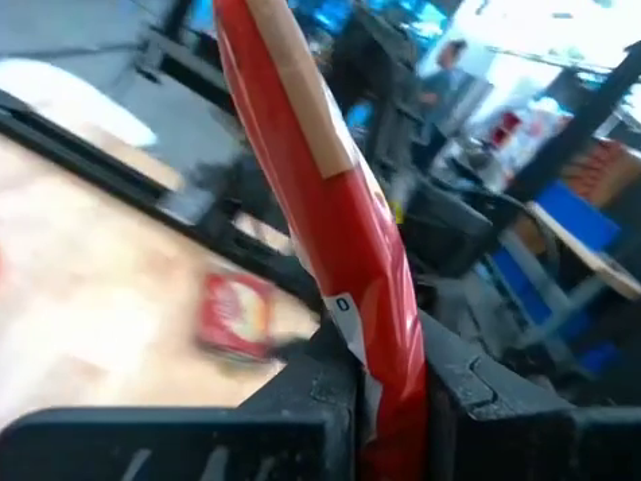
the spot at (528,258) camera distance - 293.1 centimeters
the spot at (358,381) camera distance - 6.9 centimeters
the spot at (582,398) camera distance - 229.5 centimeters
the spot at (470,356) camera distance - 7.1 centimeters
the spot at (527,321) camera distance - 264.6 centimeters
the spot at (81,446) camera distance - 3.6 centimeters
